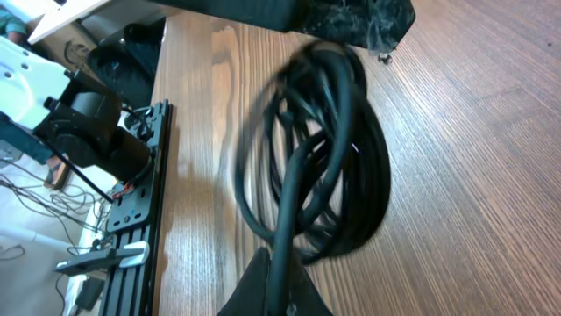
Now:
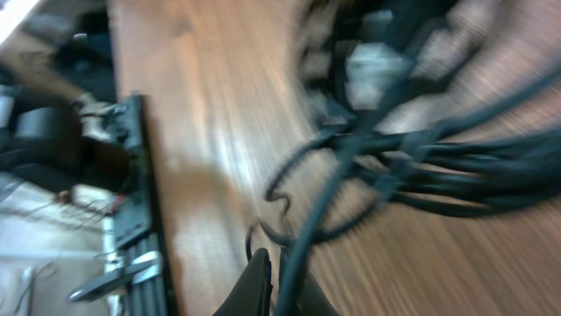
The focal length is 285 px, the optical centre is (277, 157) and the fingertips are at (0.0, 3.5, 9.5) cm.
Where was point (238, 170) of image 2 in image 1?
[240, 188]
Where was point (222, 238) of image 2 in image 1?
[209, 244]
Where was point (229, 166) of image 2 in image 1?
[232, 182]
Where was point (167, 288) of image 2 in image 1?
[149, 278]
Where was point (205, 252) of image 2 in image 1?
[191, 253]
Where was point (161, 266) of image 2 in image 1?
[147, 257]
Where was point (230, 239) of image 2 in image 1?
[217, 246]
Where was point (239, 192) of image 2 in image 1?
[235, 206]
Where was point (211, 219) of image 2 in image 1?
[205, 225]
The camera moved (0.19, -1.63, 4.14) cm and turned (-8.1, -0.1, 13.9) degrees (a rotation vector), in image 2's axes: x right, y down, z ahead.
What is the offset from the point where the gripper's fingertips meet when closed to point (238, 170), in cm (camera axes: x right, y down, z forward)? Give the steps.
In image 1: (240, 188)
Lens distortion: small
With the camera's turn undone = (240, 188) rotated by (8.1, 0.1, -13.9) degrees = (244, 156)
Shift in y = 156 - 170 = -14 px
Pixels from centre = 156 - 157 = -1 px
Depth = (focal length * move down - pixels from centre * move ahead) / shift = (285 * (-1.63) - (-1) * 4.14) / (-14) = (-464.55 - (-4.14)) / (-14) = -460.41 / (-14) = 32.9 cm
Right of the camera = (x - centre x) * depth / focal length = (238 - 277) * 32.9 / 285 = -4.5 cm
Down from the camera = (y - centre y) * depth / focal length = (170 - 157) * 32.9 / 285 = 1.5 cm
From the fingertips = (right, down, depth) - fingertips = (-4.5, 1.5, 32.9) - (0.0, 3.5, 9.5) = (-4.5, -2.0, 23.4) cm
Between the fingers? no
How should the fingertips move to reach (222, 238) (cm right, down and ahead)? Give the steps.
In image 1: (209, 244)
Lens distortion: small
With the camera's turn undone = (209, 244) rotated by (8.1, 0.1, -13.9) degrees = (229, 215)
Shift in y = 215 - 238 = -23 px
Pixels from centre = 215 - 157 = 58 px
Depth = (focal length * move down - pixels from centre * move ahead) / shift = (285 * (-1.63) - 58 * 4.14) / (-23) = (-464.55 - 240.12) / (-23) = -704.67 / (-23) = 30.6 cm
Right of the camera = (x - centre x) * depth / focal length = (222 - 277) * 30.6 / 285 = -5.9 cm
Down from the camera = (y - centre y) * depth / focal length = (238 - 157) * 30.6 / 285 = 8.7 cm
From the fingertips = (right, down, depth) - fingertips = (-5.9, 8.7, 30.6) - (0.0, 3.5, 9.5) = (-5.9, 5.2, 21.1) cm
Between the fingers? no
